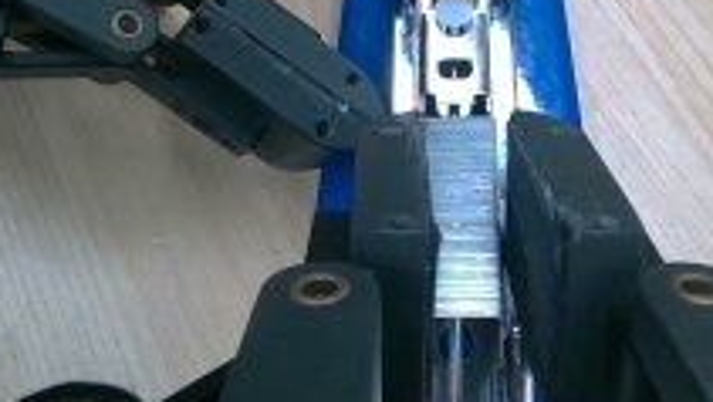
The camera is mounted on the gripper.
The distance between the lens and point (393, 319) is 2.9 inches.
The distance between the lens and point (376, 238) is 2.9 inches.
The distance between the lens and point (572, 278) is 2.8 inches.
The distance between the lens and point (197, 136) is 6.7 inches.
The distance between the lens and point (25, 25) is 4.5 inches.
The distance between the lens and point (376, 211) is 3.0 inches.
